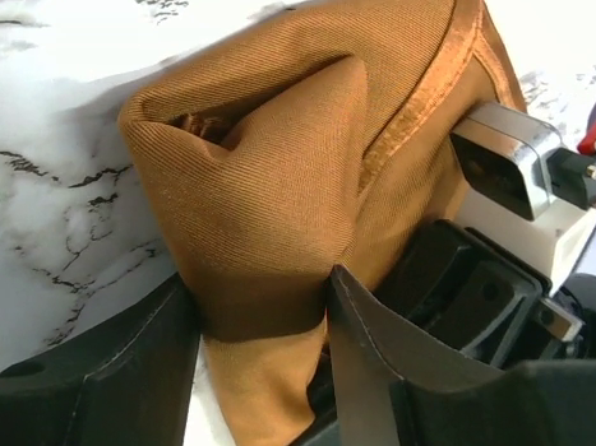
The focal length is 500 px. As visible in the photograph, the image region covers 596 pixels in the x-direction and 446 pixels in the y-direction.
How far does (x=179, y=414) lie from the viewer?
0.108 meters

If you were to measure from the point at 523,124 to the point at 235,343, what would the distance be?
0.459ft

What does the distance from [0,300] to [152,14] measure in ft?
0.234

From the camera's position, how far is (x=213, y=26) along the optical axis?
0.374ft

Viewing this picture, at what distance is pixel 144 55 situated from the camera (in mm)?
105

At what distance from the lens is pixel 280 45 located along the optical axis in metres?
0.121

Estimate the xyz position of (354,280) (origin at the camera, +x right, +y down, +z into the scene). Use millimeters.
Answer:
(14, 15, 127)

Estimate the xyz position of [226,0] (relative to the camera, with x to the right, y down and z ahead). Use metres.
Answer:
(-0.016, -0.051, 0.113)

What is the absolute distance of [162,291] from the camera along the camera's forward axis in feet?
0.385

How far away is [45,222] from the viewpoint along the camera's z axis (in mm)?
108

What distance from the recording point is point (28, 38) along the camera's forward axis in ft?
0.288

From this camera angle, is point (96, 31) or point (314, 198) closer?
point (96, 31)

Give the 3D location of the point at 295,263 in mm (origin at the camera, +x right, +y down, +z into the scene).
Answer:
(-1, 10, 129)

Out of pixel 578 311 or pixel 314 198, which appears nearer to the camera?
pixel 314 198

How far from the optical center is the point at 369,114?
0.157 metres

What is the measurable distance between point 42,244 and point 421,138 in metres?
0.139

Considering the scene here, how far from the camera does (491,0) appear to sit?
19.6 cm

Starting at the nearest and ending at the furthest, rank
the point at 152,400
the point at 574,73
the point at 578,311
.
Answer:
the point at 152,400 → the point at 578,311 → the point at 574,73

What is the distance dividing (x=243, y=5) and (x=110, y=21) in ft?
0.110

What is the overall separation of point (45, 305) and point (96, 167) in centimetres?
3.7

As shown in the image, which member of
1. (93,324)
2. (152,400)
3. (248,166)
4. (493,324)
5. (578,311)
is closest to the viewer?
(152,400)

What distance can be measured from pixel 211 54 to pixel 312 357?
0.105m

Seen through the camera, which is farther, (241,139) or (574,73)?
(574,73)
